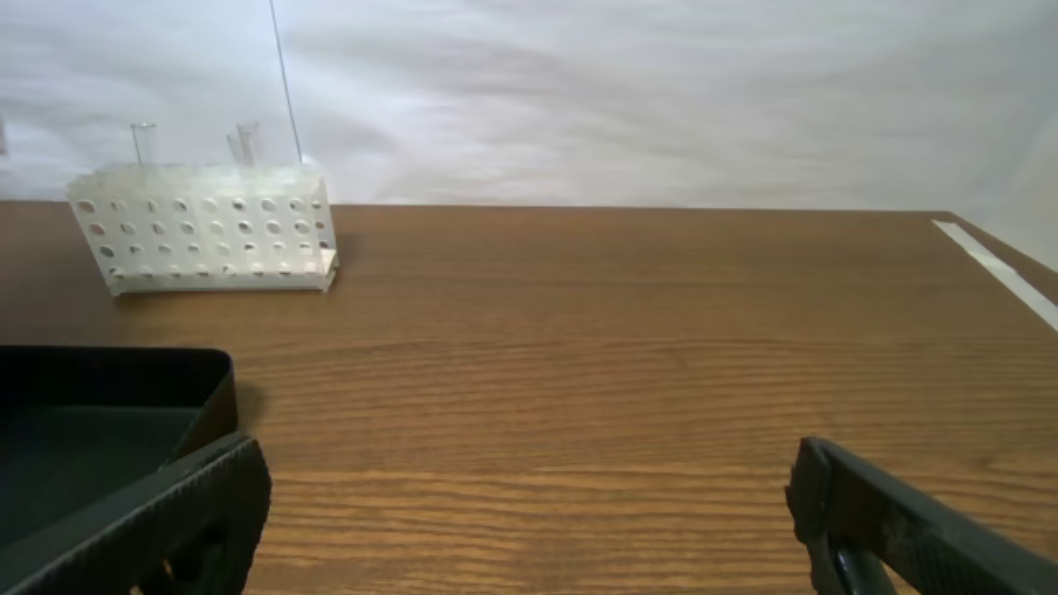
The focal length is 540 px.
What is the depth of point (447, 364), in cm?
38.5
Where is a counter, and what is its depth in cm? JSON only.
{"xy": [662, 364], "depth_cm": 39.2}
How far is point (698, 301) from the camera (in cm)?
46.5
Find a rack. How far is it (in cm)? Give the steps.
Position in the image: (207, 247)
Edge pixels: (201, 166), (204, 290)
Size in the image = √((204 − 201)² + (290 − 166)²) = 124 px
Actual size ≈ 10.1 cm
Distance from the camera = focal length × actual size ÷ size in the image = 540 × 10.1 ÷ 124 = 44.0 cm
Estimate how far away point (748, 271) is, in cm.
51.3
